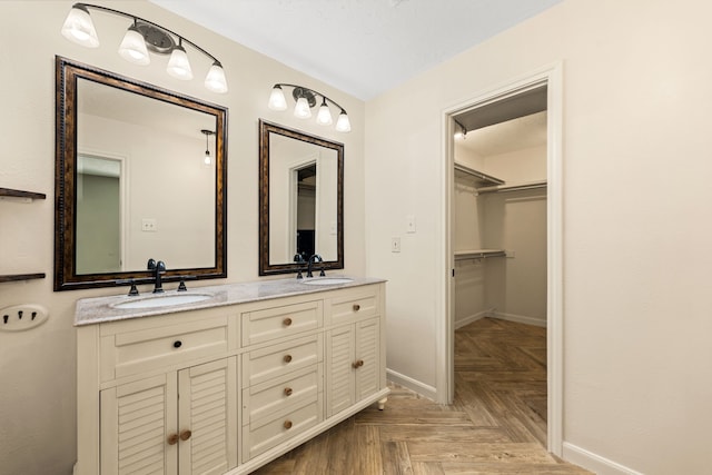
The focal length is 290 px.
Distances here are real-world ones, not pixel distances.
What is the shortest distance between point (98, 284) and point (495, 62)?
2490 millimetres

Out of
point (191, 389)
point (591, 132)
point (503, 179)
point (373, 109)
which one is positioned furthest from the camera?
point (503, 179)

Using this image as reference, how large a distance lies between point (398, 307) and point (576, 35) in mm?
1985

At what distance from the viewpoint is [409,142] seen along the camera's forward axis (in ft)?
7.48

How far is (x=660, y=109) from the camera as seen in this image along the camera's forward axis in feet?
4.18

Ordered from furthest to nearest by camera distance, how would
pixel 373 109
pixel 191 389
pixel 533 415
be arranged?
pixel 373 109 → pixel 533 415 → pixel 191 389

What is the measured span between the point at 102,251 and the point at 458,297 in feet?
12.2

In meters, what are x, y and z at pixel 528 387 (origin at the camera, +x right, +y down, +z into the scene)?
(1.36, 1.18, 2.31)

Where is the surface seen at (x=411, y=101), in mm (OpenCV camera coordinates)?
(429, -1057, 2287)

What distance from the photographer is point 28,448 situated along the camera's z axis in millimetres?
1239

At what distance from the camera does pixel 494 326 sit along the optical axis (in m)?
3.98

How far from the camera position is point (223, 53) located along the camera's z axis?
5.90ft

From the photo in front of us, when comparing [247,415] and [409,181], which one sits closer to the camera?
[247,415]

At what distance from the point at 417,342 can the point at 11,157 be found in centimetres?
244

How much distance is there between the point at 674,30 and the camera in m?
1.24

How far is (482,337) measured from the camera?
3547mm

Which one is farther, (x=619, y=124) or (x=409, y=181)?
(x=409, y=181)

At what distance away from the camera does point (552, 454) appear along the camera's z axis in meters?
1.57

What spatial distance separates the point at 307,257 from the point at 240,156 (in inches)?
33.3

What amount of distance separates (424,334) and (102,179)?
2.15 metres

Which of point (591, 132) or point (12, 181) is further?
point (591, 132)

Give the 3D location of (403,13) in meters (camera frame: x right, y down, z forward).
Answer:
(0.26, -1.25, 1.64)

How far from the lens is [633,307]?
1.34m
